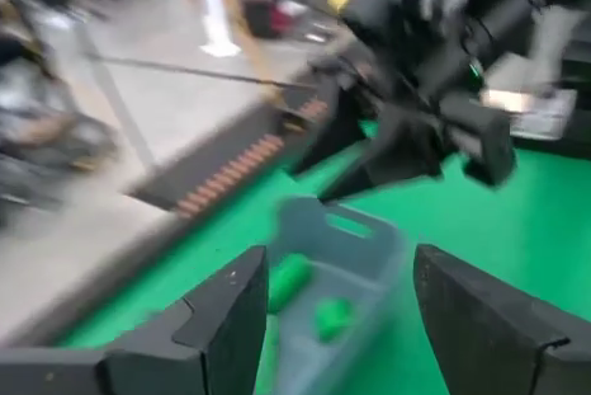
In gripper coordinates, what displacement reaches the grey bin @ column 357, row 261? Right 4.5 cm, then down 14.4 cm, then forward 26.6 cm
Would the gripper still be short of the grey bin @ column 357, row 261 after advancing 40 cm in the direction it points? No
